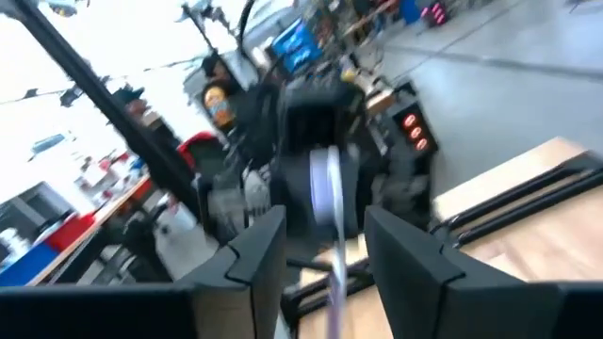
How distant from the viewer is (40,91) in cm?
306.6

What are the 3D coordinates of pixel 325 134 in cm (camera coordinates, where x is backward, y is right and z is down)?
(-22.7, 1.9, -2.5)

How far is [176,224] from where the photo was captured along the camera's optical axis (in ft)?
15.170

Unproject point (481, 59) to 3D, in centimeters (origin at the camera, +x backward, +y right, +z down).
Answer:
(-356.9, 213.8, -126.5)

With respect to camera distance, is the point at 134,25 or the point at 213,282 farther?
the point at 134,25

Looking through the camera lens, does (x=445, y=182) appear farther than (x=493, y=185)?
Yes

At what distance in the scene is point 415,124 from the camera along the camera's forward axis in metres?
2.472

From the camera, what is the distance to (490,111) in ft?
8.480

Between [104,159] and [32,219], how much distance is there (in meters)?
1.201

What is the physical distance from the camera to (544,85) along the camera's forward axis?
2.455m

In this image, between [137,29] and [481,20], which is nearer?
[137,29]

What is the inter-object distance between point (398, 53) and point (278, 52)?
10.586ft

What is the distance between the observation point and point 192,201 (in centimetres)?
62.3

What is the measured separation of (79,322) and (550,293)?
56mm

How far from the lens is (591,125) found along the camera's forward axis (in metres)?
1.839

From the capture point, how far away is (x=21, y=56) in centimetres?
299.5

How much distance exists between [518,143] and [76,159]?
16.932ft

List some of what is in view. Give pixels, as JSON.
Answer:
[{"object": "toothbrush", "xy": [328, 192]}]
